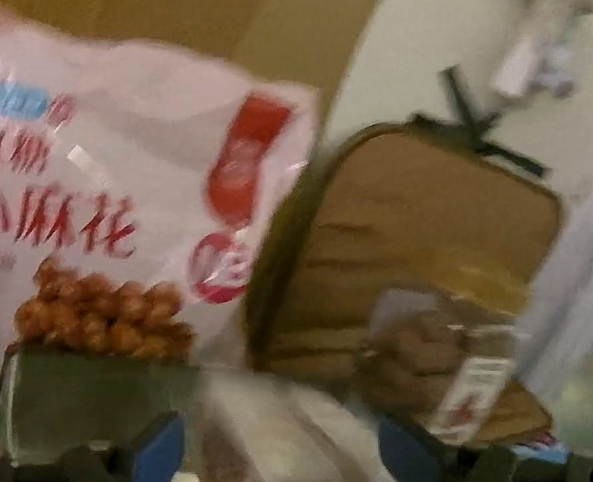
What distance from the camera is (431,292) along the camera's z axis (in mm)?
321

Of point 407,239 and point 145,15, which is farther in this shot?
point 407,239

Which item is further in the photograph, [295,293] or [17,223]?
[295,293]

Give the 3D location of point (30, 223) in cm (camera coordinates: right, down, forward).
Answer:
(-13.4, -1.2, 22.5)

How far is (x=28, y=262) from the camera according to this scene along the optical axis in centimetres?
22.8

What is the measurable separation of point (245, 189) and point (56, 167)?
123mm

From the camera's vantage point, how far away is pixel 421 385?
305 millimetres

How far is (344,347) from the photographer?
1.467 ft

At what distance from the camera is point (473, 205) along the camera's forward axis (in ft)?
1.49

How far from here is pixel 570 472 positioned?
7.6 cm

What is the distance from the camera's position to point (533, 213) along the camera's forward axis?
0.51 metres

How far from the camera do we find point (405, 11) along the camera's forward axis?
0.35 meters

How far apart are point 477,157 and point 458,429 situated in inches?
9.62

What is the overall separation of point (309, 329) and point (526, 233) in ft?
0.92

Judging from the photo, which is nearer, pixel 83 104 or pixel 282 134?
pixel 83 104

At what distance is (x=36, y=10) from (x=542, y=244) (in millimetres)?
566

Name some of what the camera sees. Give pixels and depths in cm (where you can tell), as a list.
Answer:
- black box (91, 401): 19.8 cm
- clear snack bag (277, 461)

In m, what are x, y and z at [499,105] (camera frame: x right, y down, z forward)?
(0.191, -0.132, 0.428)
